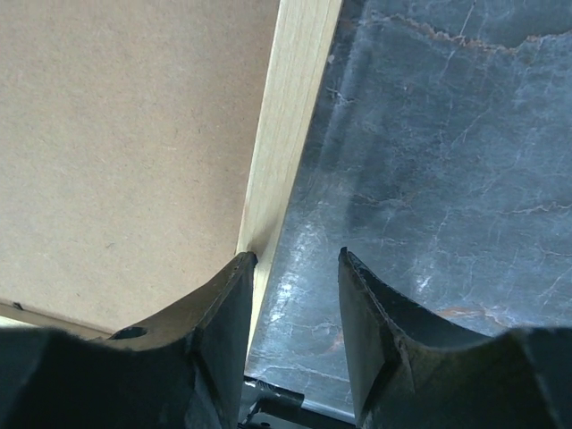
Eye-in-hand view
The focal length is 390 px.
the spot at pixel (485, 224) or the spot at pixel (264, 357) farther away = The spot at pixel (264, 357).
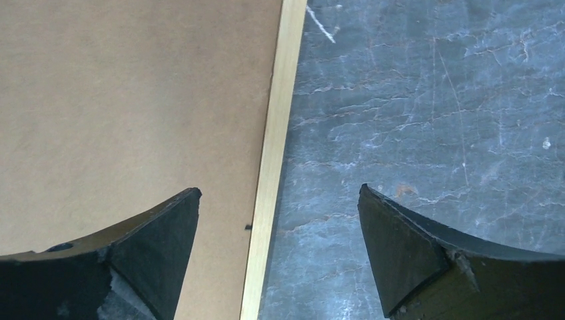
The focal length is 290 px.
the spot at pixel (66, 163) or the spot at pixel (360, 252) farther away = The spot at pixel (360, 252).
